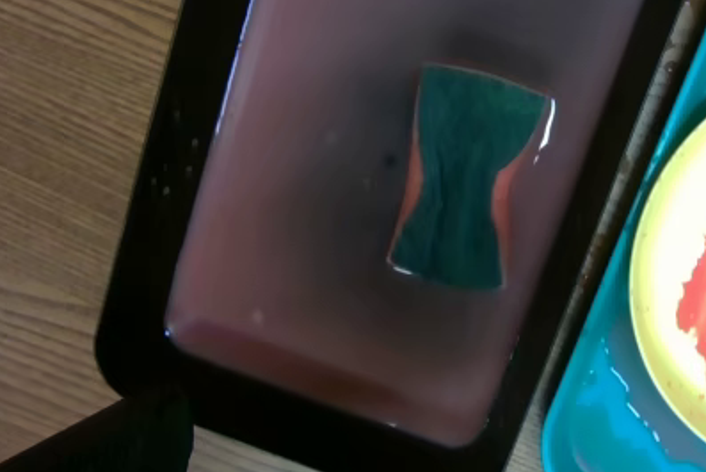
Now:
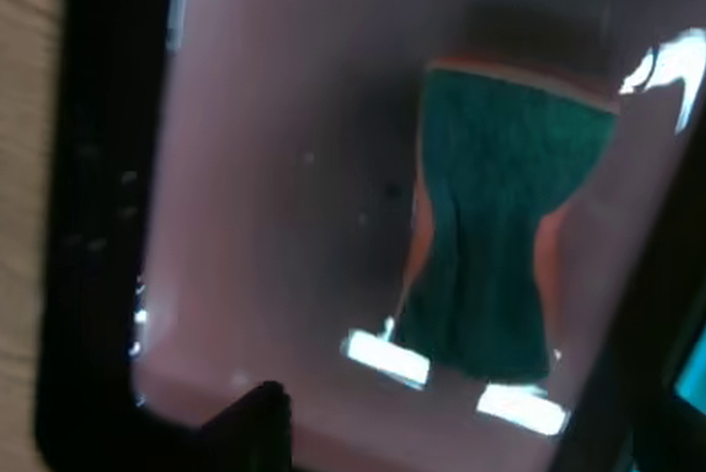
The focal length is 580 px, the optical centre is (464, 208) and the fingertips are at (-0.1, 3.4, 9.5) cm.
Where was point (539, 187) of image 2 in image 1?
[497, 147]
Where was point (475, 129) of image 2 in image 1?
[456, 105]
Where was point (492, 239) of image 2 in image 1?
[464, 183]
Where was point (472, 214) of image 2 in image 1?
[451, 165]
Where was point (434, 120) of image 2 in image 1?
[428, 100]
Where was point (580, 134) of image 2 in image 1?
[524, 109]
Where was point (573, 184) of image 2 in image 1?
[520, 145]
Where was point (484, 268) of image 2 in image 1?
[459, 204]
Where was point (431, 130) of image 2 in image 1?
[425, 108]
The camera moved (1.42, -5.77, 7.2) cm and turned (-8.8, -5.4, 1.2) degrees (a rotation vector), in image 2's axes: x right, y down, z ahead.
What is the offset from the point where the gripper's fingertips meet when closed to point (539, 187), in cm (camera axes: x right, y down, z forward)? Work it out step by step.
In image 1: (497, 147)
Lens distortion: small
Corrected for the turn = (497, 147) rotated by (8.8, 5.4, -1.2) degrees = (552, 52)
Parallax in y = 52 − 187 = -135 px
Pixels from centre = 52 − 208 = -156 px
Depth = (focal length × move down − pixels from centre × move ahead) ÷ parallax = (580 × (-5.77) − (-156) × 7.2) ÷ (-135) = (-3346.6 − (-1123.2)) ÷ (-135) = -2223.4 ÷ (-135) = 16.5 cm
Right of the camera = (x − centre x) × depth ÷ focal length = (539 − 464) × 16.5 ÷ 580 = 2.1 cm
Down from the camera = (y − centre y) × depth ÷ focal length = (187 − 208) × 16.5 ÷ 580 = -0.6 cm
Offset = (right, down, depth) − fingertips = (2.1, -0.6, 16.5) − (-0.1, 3.4, 9.5) = (2.2, -4.0, 7.0) cm
Between the fingers? no
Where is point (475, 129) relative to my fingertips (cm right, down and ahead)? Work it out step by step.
In image 1: (456, 105)
Lens distortion: small
Corrected for the turn = (456, 105) rotated by (8.8, 5.4, -1.2) degrees = (508, 9)
Parallax in y = 9 − 129 = -120 px
Pixels from centre = 9 − 208 = -199 px
Depth = (focal length × move down − pixels from centre × move ahead) ÷ parallax = (580 × (-5.77) − (-199) × 7.2) ÷ (-120) = (-3346.6 − (-1432.8)) ÷ (-120) = -1913.8 ÷ (-120) = 15.9 cm
Right of the camera = (x − centre x) × depth ÷ focal length = (475 − 464) × 15.9 ÷ 580 = 0.3 cm
Down from the camera = (y − centre y) × depth ÷ focal length = (129 − 208) × 15.9 ÷ 580 = -2.2 cm
Offset = (right, down, depth) − fingertips = (0.3, -2.2, 15.9) − (-0.1, 3.4, 9.5) = (0.4, -5.6, 6.4) cm
Between the fingers? no
